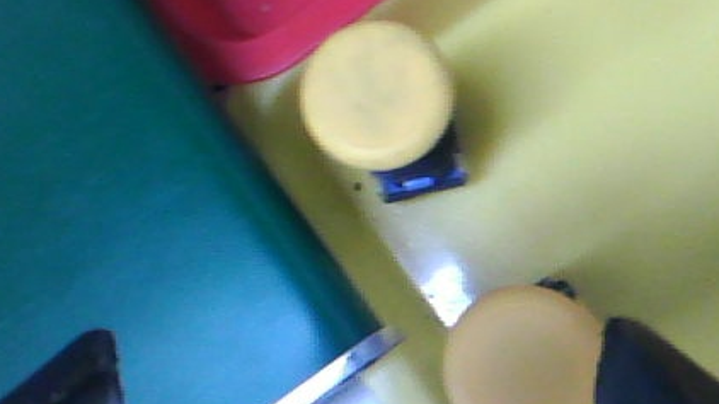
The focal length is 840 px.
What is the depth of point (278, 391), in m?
0.207
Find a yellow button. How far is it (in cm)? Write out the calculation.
Position in the image: (379, 94)
Opposite edges: (300, 95), (452, 95)
Apparent size = 452 − 300 = 152 px
Actual size ≈ 3.8 cm
Distance = focal length × actual size ÷ apparent size = 840 × 3.8 ÷ 152 = 21.0 cm
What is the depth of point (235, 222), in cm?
21.6
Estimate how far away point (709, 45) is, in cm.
26.6
